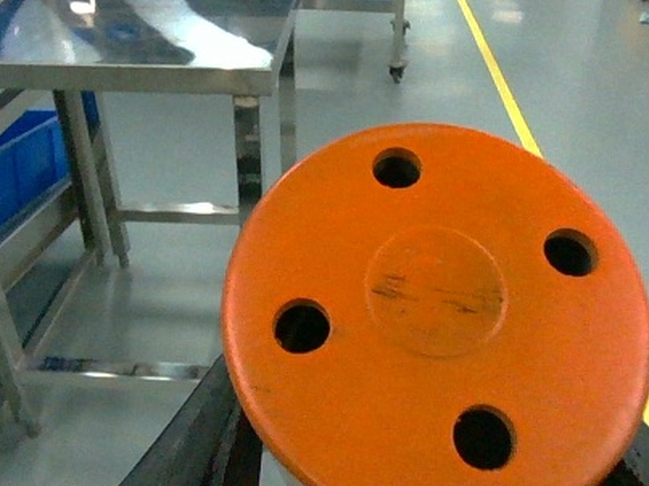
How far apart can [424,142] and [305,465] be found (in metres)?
0.04

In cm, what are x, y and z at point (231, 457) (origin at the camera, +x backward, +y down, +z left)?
(-7.1, 2.3, 1.0)

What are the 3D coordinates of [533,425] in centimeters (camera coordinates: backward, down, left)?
(-6.4, 1.8, -2.0)

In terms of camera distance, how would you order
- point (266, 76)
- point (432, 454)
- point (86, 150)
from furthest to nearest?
point (86, 150) → point (266, 76) → point (432, 454)

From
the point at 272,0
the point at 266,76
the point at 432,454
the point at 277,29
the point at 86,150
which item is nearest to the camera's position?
the point at 432,454

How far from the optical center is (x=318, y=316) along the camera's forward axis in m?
0.07

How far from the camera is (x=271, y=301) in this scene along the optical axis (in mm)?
66

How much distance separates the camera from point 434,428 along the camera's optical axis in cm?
6.4

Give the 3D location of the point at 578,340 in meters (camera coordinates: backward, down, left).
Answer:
(-0.066, 0.010, -0.025)

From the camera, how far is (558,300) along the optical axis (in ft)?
0.22

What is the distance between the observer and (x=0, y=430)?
125.2cm

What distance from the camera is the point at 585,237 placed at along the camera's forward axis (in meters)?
0.07

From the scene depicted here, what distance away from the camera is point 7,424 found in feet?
4.33

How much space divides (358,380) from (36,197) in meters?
1.67

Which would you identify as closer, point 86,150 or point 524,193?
point 524,193

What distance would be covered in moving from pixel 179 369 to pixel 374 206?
3.906 ft

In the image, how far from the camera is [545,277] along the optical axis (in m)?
0.07

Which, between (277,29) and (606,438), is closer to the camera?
(606,438)

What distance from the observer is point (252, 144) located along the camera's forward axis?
2.992 feet

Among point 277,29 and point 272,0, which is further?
point 272,0

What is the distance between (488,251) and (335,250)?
1.6cm

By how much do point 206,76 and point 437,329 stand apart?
845 mm

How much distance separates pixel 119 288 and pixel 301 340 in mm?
1722
